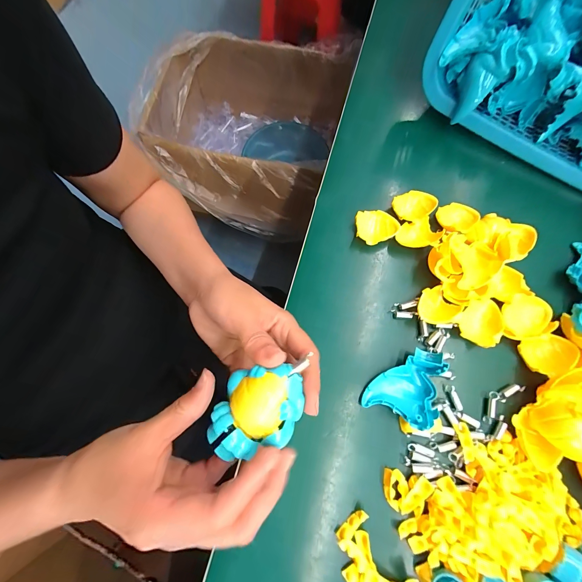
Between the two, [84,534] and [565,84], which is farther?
[84,534]

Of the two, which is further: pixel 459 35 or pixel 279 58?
pixel 279 58

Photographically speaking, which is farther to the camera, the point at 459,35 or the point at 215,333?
the point at 459,35

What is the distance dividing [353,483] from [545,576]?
146 mm

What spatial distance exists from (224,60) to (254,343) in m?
1.156

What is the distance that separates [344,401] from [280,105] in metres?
1.134

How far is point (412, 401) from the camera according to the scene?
0.797 ft

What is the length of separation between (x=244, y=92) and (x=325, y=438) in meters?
1.232

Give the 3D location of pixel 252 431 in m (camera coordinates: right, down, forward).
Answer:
(-0.024, 0.086, 0.166)

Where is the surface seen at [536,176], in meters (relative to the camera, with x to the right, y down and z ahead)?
(0.299, -0.139, 0.332)

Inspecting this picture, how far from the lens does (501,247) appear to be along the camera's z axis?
10.79 inches

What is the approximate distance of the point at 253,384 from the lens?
0.166 metres

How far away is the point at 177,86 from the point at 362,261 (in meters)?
0.898

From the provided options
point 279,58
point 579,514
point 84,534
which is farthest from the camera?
point 279,58

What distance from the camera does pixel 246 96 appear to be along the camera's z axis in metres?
1.073

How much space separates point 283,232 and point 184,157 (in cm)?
33.4

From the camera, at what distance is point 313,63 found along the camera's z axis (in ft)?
2.673

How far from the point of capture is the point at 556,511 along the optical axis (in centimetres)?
21.4

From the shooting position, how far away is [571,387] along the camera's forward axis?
0.747 feet

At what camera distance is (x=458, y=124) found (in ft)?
1.088

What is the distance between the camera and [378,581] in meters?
0.206

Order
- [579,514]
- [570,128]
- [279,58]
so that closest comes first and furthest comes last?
[579,514] < [570,128] < [279,58]

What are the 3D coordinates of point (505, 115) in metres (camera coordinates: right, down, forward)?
(0.263, -0.215, 0.334)
